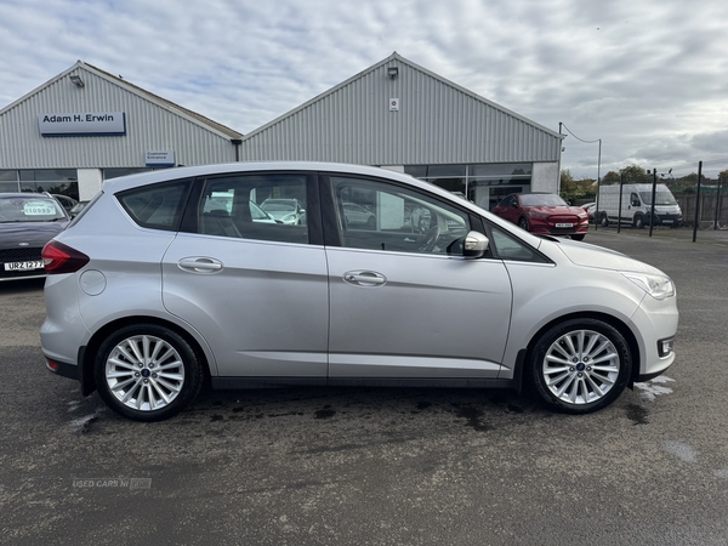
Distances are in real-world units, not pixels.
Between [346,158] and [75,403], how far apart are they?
19601mm

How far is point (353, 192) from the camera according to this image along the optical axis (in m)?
3.61

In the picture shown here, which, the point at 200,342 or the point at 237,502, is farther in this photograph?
the point at 200,342

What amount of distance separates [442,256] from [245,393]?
1923mm

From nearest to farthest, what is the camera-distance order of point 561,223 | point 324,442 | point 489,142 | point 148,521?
point 148,521 → point 324,442 → point 561,223 → point 489,142

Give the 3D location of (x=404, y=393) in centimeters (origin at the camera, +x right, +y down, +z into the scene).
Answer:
(32, 94, 412)

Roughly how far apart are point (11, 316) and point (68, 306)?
430cm

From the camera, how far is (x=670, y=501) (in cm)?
267

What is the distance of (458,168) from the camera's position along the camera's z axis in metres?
22.5

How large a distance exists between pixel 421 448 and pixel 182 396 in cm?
164

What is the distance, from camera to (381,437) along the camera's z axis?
3.40 m

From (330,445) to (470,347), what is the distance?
1110 mm

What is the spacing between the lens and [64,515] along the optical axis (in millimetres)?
2605

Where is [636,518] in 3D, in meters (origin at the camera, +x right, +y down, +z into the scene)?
(1.31, 1.18, 2.54)

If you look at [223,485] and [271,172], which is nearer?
[223,485]

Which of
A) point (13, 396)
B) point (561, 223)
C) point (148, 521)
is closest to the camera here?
point (148, 521)

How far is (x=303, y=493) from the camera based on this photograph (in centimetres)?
279

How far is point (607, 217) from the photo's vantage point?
2698 centimetres

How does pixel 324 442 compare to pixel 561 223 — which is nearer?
pixel 324 442

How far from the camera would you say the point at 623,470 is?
298cm

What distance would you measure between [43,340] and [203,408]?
3.87ft

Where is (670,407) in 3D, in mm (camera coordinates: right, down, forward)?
(2227, 975, 3826)

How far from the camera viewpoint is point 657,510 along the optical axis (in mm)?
2604
